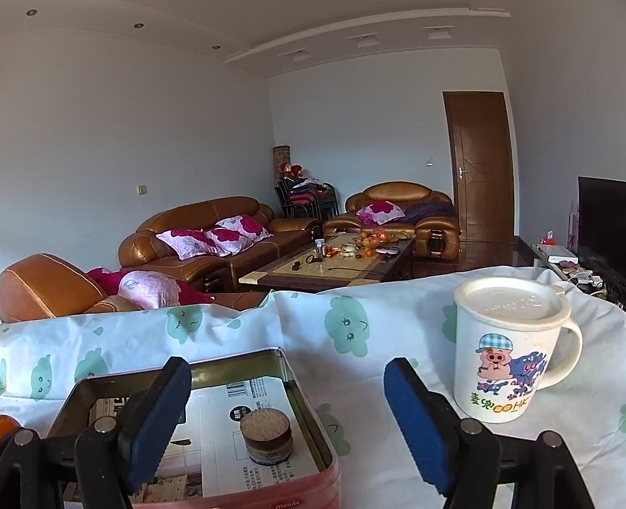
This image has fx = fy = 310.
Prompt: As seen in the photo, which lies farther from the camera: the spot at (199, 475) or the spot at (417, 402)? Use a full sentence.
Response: Of the spot at (199, 475) and the spot at (417, 402), the more distant from the viewpoint is the spot at (199, 475).

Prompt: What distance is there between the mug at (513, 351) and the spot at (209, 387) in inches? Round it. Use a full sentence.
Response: The 3D distance between the mug at (513, 351) and the spot at (209, 387) comes to 10 inches.

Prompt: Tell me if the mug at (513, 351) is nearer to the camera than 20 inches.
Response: Yes

